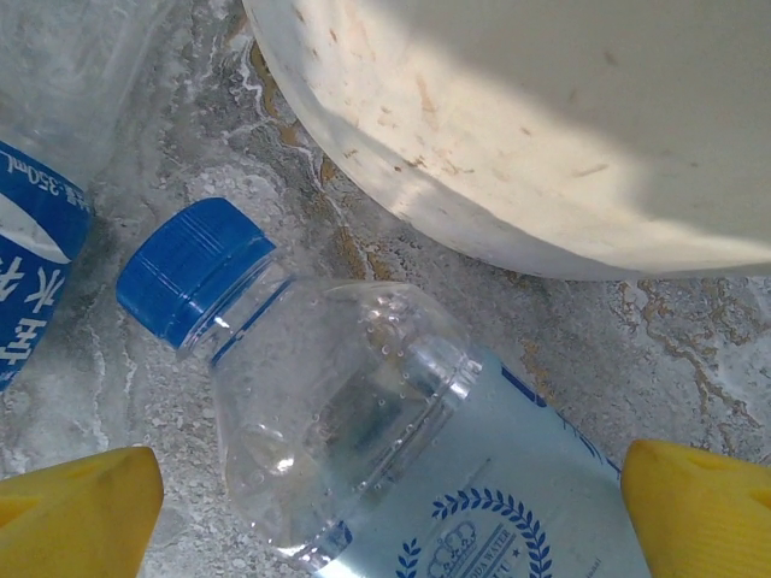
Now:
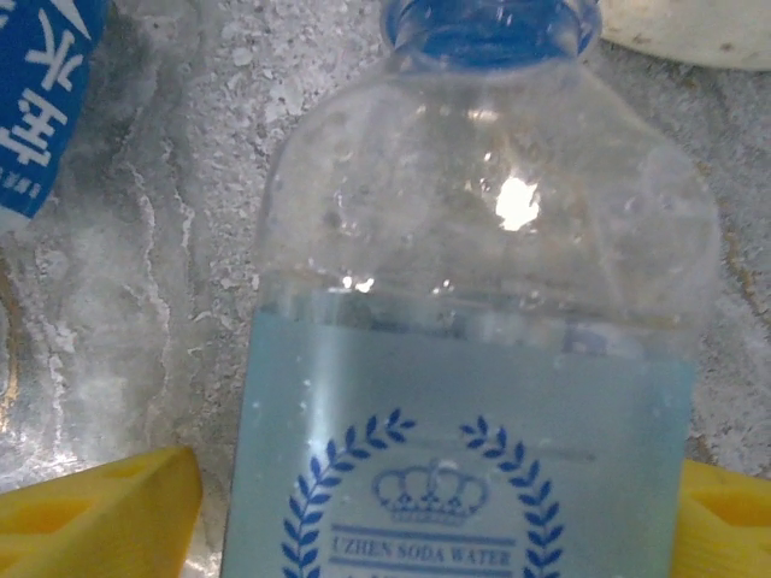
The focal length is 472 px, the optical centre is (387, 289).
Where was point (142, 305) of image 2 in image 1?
[86, 436]
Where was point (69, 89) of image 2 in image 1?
[51, 304]
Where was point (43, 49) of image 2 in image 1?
[38, 290]
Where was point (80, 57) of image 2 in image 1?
[62, 279]
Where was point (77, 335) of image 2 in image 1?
[29, 459]
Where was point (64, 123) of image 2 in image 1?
[44, 325]
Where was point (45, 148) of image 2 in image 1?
[28, 347]
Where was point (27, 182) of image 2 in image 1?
[11, 373]
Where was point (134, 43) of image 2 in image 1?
[105, 237]
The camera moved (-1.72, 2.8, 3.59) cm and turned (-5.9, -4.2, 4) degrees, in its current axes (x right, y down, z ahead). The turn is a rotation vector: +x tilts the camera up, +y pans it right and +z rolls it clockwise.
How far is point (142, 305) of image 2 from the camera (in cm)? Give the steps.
Match in image 1: (86, 436)
Lens distortion: small
Without the rotation = (86, 436) rotated by (5.9, 4.2, -4) degrees = (148, 397)
Shift in y = 397 - 305 = 92 px
Pixels from centre = 397 - 289 = 108 px
Depth = (focal length × move down - pixels from centre × move ahead) / shift = (472 × 2.8 - 108 × 3.59) / 92 = (1321.6 - 387.72) / 92 = 933.88 / 92 = 10.2 cm
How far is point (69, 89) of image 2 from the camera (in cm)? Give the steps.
Match in image 1: (51, 304)
Lens distortion: small
Without the rotation = (51, 304) rotated by (5.9, 4.2, -4) degrees = (101, 277)
Shift in y = 277 - 89 = 188 px
Pixels from centre = 277 - 289 = -12 px
Depth = (focal length × move down - pixels from centre × move ahead) / shift = (472 × 2.8 - (-12) × 3.59) / 188 = (1321.6 - (-43.08)) / 188 = 1364.68 / 188 = 7.3 cm
